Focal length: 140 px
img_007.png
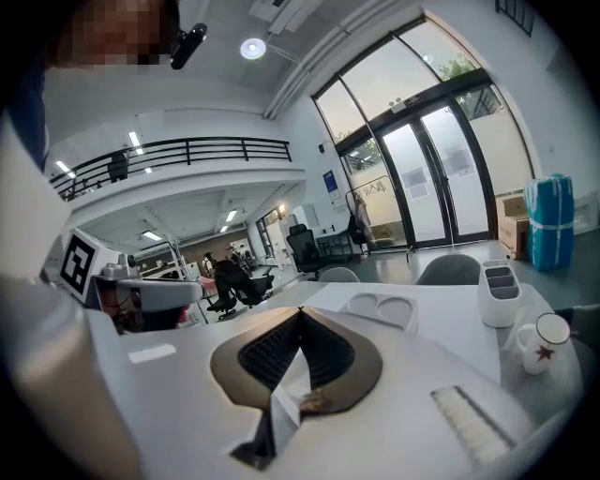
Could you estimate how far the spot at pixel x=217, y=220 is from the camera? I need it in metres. 4.49 meters
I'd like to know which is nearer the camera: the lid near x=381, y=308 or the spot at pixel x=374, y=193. the lid near x=381, y=308
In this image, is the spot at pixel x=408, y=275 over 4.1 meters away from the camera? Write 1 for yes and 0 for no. 0
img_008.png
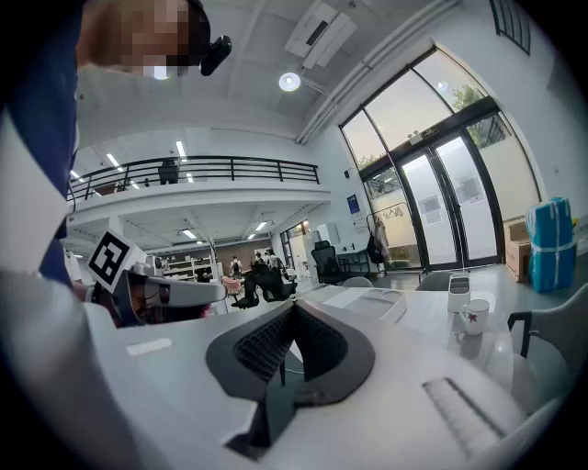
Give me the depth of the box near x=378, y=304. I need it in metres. 0.48 meters
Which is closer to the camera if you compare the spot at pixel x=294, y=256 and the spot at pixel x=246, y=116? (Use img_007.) the spot at pixel x=294, y=256
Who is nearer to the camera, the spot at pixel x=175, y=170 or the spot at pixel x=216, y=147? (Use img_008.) the spot at pixel x=175, y=170
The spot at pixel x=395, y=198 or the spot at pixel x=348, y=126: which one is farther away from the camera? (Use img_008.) the spot at pixel x=348, y=126
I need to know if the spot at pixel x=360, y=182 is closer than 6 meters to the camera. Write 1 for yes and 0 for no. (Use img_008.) 1
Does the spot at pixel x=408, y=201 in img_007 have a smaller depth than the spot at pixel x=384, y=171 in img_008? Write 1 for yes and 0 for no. 1
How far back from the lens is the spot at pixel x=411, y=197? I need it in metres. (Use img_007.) 2.12 meters
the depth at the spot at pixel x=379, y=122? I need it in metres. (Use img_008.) 2.40 meters
